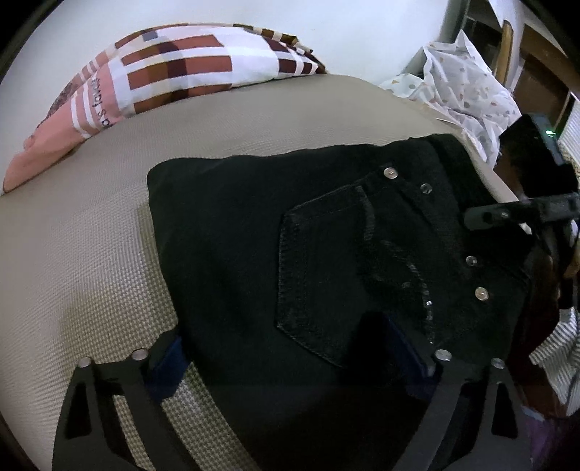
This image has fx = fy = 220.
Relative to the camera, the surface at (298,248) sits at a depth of 4.5 inches.
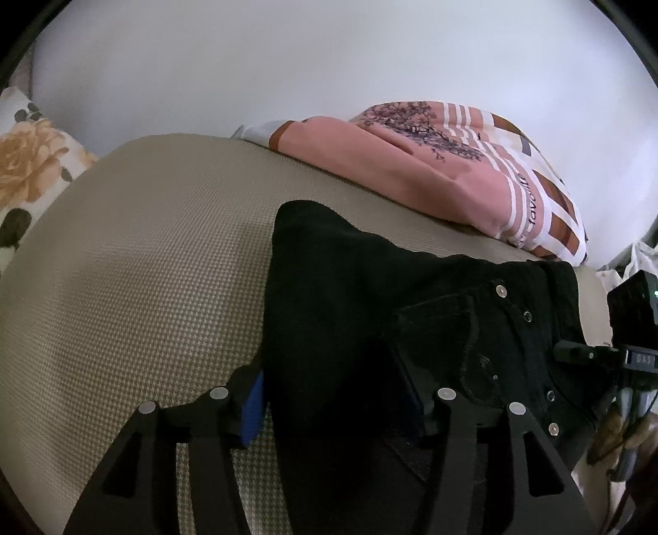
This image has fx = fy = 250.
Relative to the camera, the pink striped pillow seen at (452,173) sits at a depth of 8.9 inches.
